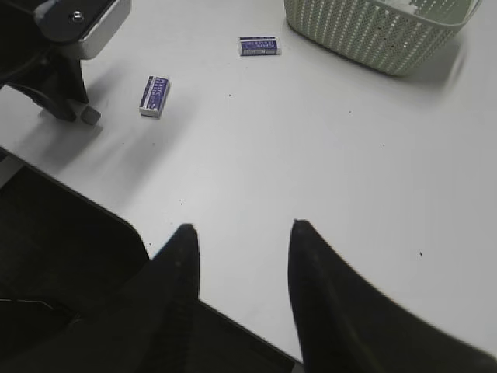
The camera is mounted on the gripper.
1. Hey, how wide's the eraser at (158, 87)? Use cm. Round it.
2 centimeters
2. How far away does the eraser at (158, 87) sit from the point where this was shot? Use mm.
389 millimeters
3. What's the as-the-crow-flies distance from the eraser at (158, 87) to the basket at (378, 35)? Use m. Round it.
0.24 meters
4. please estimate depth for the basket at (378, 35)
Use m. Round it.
0.40 meters
